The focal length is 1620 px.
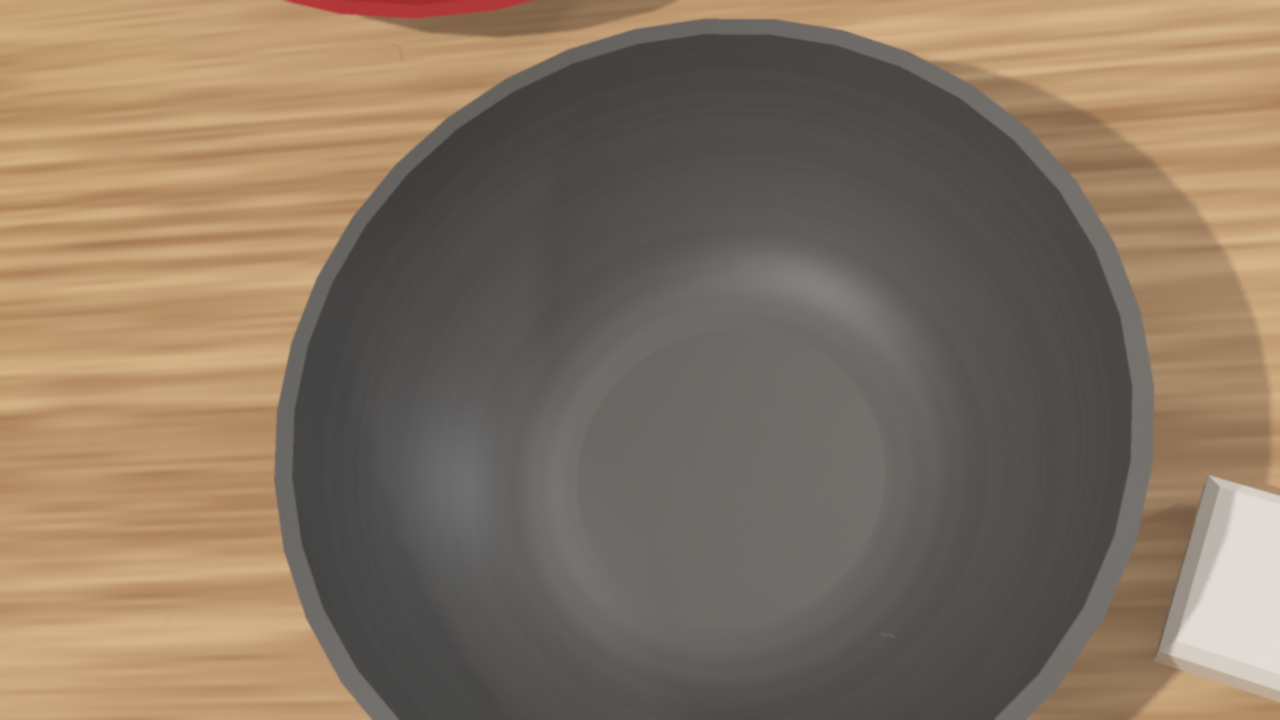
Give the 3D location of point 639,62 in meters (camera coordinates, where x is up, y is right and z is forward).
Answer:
(0.050, 0.000, 0.274)

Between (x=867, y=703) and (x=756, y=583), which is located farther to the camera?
(x=756, y=583)

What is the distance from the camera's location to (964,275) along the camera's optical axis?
272 mm

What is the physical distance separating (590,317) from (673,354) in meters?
0.017

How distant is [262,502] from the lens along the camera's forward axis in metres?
0.301

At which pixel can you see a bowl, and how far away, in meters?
(716, 397), 0.287 meters

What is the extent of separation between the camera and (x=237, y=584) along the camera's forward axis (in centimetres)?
29.6

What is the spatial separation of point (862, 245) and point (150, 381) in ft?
0.460

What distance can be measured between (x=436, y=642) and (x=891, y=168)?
0.109 meters

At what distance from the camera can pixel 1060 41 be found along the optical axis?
0.304 metres

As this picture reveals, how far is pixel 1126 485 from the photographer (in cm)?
22.9

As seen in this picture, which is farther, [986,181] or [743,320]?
[743,320]

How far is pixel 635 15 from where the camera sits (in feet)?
1.063

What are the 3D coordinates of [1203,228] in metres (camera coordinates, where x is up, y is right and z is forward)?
(0.023, 0.099, 0.285)

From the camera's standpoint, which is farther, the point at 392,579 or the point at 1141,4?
the point at 1141,4

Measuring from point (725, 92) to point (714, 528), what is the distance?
0.246 feet

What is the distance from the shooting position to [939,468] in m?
0.274

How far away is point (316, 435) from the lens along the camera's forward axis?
0.860 ft
